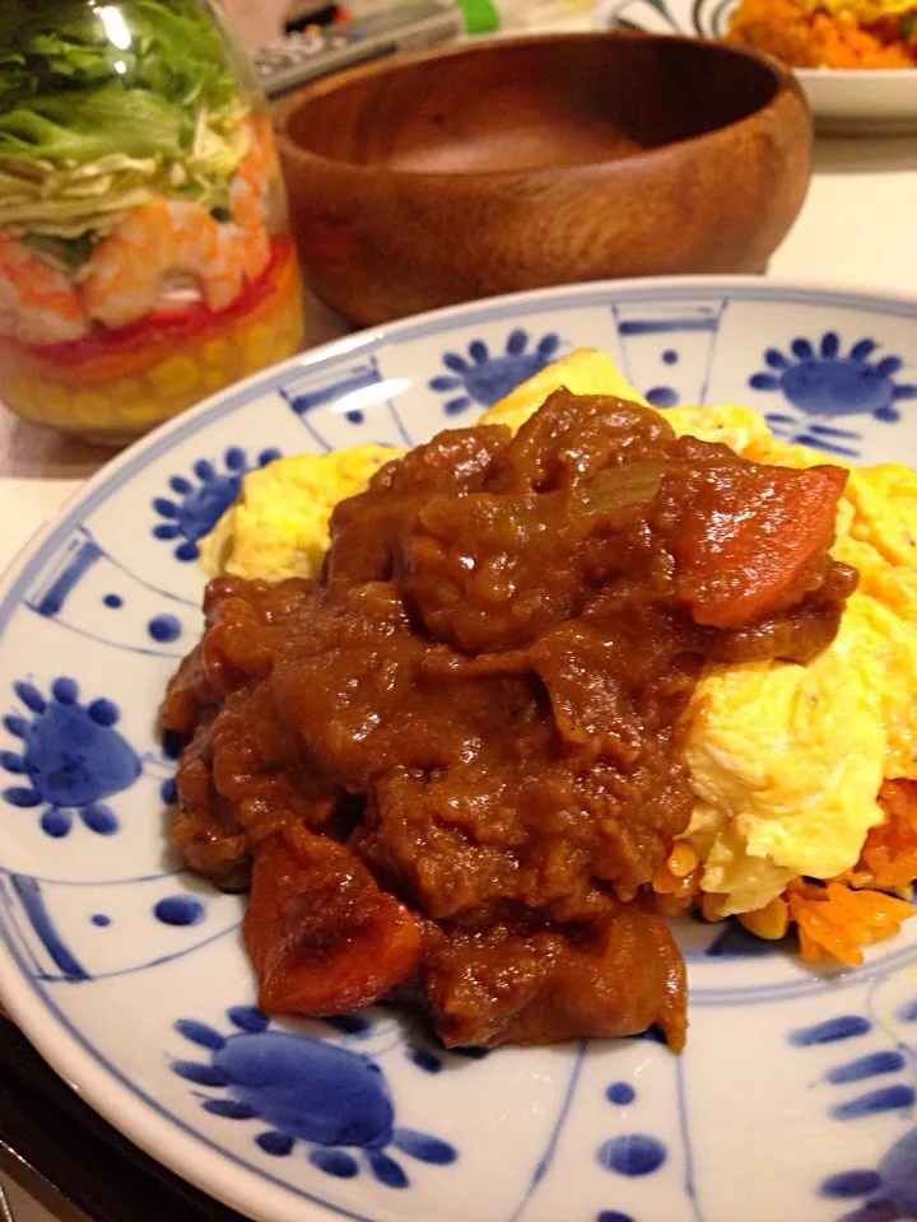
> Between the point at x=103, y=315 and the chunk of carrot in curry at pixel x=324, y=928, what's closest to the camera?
The chunk of carrot in curry at pixel x=324, y=928
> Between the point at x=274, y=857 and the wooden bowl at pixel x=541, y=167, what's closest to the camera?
The point at x=274, y=857
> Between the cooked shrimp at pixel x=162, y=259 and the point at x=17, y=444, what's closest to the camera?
The cooked shrimp at pixel x=162, y=259
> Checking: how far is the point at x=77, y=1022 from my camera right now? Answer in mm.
284 millimeters
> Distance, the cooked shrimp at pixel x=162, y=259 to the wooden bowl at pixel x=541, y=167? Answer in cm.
10.2 centimeters
